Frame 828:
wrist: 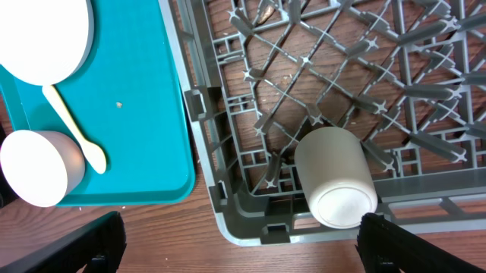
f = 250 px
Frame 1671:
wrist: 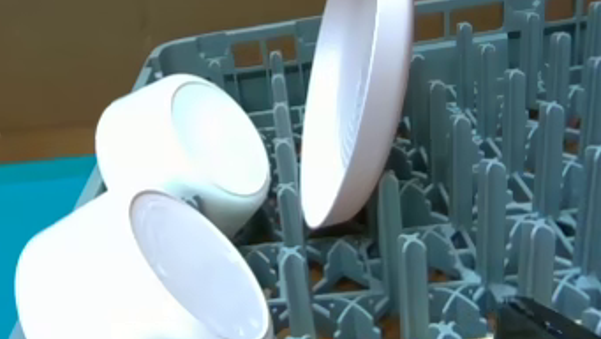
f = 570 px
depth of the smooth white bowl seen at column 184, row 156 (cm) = 32.0
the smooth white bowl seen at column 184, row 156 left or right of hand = left
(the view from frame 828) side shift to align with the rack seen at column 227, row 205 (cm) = left 1.5
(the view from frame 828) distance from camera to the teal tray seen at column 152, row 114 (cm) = 34.9
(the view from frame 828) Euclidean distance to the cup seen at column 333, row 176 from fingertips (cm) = 13.5
